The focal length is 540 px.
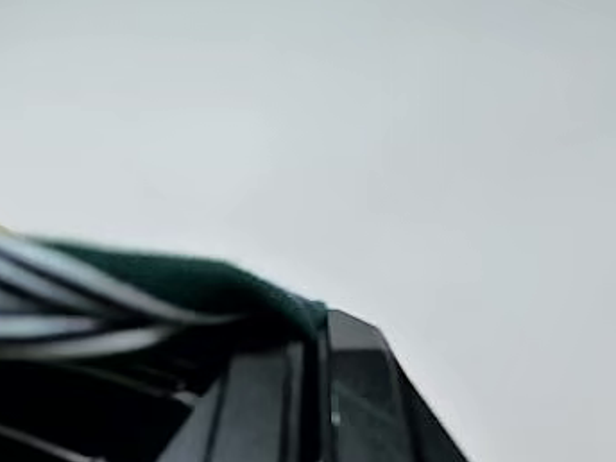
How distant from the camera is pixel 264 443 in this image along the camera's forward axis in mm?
62

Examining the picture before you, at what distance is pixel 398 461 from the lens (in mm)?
62

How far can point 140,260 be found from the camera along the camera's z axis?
0.251ft

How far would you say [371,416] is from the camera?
66 mm

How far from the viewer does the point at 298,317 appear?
0.077 m

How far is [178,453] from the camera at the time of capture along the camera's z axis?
58mm

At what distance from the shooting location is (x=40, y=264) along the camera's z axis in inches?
3.05

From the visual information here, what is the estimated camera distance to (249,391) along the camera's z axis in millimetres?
67

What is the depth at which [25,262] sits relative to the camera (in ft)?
0.252
